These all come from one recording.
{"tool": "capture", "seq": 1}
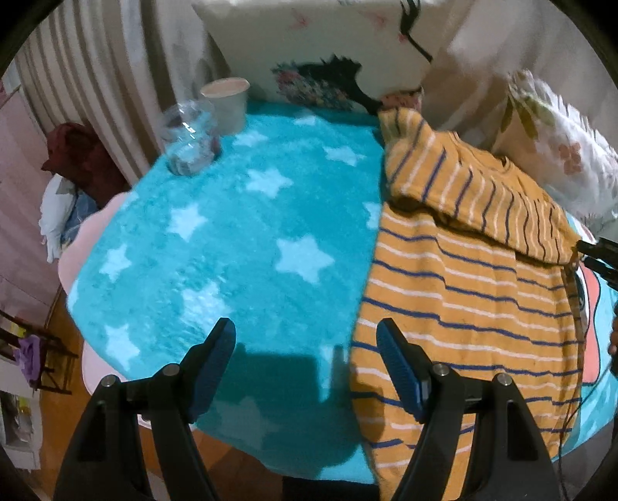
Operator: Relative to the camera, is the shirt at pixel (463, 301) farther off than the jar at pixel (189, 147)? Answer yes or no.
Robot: no
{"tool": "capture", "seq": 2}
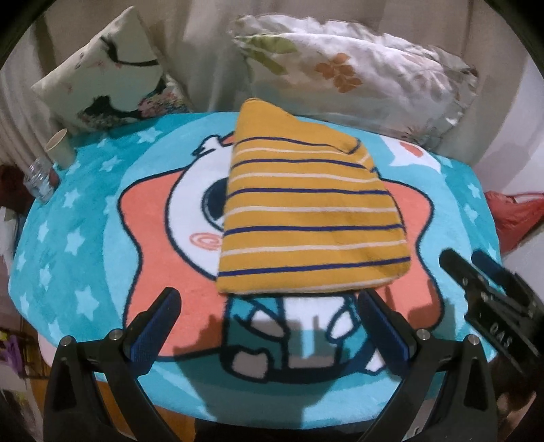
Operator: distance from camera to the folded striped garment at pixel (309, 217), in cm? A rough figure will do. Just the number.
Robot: 22
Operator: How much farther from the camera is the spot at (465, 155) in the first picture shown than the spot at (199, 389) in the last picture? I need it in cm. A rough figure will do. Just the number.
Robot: 13
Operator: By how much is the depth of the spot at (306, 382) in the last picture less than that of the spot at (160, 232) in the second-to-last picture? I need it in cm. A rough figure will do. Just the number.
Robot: 7
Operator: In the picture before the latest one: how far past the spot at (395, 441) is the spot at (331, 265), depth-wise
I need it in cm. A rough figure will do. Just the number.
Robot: 10
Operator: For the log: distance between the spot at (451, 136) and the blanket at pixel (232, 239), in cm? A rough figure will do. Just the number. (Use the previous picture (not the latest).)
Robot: 41
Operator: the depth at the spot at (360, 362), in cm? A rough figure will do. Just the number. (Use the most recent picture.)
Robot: 19
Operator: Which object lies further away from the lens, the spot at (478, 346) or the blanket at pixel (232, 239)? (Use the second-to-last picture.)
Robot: blanket at pixel (232, 239)
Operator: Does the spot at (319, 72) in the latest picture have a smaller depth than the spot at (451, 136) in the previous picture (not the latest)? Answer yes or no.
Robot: yes
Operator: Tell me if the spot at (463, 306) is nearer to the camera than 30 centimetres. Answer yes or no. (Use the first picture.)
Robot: yes
